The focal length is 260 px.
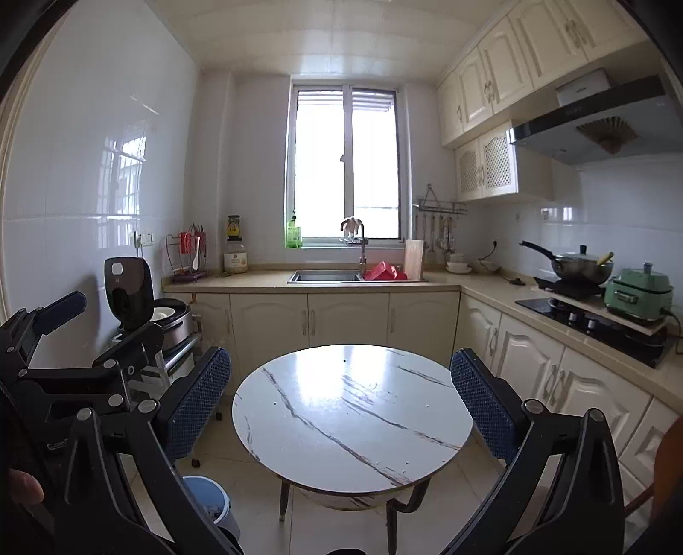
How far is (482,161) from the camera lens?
152.0cm

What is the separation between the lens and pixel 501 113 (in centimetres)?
106.4

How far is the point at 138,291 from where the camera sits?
782mm

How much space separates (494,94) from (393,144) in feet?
3.46

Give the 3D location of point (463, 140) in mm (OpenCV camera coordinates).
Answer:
(941, -1018, 1639)

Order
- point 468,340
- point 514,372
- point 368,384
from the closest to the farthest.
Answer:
point 368,384 → point 514,372 → point 468,340

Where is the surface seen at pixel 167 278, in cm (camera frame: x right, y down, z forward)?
(-104.2, 1.7, 137.1)

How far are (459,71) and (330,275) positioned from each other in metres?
1.83

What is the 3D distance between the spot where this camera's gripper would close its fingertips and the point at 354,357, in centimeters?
70.2

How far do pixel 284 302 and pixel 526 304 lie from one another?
1210 mm

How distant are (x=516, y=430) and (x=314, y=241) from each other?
6.522 ft

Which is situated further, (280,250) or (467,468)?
(280,250)

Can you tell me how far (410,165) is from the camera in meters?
1.93

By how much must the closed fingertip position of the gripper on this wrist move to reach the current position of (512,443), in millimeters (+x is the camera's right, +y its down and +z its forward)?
(58, 20, -69)

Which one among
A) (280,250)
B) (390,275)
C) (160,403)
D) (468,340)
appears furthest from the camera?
(280,250)

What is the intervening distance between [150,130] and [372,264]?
1.78 metres

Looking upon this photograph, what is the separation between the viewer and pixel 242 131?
1.77m

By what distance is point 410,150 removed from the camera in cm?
190.5

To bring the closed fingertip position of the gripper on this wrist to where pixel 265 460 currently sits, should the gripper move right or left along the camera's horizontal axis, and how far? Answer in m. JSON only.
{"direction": "left", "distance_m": 0.131}

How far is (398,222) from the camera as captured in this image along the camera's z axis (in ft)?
6.88

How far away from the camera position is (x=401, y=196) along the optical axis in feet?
6.74

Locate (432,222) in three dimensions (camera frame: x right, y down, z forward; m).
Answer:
(0.758, -0.430, 2.001)

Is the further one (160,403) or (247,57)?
(247,57)

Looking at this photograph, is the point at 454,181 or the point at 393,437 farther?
the point at 454,181

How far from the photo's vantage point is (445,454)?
0.38 meters

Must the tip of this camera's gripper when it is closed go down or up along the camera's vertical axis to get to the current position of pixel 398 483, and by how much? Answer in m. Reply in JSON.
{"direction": "down", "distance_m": 0.305}

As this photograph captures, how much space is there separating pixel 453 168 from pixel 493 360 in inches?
62.42
